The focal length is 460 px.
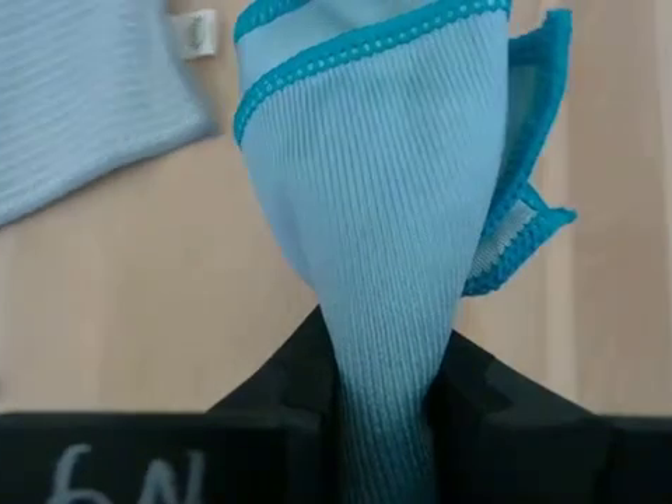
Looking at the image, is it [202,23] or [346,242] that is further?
[202,23]

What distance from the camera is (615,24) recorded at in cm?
23.6

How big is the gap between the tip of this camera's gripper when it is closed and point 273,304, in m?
0.118

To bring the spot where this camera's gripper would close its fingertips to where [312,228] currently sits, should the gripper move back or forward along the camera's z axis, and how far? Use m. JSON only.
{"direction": "back", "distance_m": 0.033}

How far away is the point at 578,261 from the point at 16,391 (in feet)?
0.934

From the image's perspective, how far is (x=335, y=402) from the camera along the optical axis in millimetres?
73

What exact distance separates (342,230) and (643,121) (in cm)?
22.8

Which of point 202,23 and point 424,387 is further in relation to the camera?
point 202,23

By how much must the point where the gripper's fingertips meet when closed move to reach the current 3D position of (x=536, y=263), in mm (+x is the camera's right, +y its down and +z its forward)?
(93, -13, 117)

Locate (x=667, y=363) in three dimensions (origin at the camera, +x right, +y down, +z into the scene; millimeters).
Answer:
(158, 53, 225)

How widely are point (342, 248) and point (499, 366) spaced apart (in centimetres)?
3.1

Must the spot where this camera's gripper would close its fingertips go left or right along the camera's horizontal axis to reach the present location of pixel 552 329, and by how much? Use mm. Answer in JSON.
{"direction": "right", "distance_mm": 99}

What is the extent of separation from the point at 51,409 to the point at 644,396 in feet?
0.946

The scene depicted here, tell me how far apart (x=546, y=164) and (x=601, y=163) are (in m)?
0.027

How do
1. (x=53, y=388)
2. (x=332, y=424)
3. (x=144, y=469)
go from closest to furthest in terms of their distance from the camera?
1. (x=144, y=469)
2. (x=332, y=424)
3. (x=53, y=388)

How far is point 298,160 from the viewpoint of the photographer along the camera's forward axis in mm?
76

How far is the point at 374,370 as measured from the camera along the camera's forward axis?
0.247ft

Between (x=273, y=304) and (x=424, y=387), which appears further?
(x=273, y=304)

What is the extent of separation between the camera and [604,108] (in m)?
0.233

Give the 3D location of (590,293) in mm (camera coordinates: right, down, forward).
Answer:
(123, 20, 226)

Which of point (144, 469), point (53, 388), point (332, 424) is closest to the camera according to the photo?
point (144, 469)

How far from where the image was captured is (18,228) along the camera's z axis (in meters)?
0.221

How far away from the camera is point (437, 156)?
0.074 metres

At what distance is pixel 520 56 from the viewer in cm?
9.7

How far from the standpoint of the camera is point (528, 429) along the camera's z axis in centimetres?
4.7

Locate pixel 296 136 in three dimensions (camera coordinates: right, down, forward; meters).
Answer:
(-0.007, -0.019, 0.075)

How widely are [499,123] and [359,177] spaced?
0.089 feet
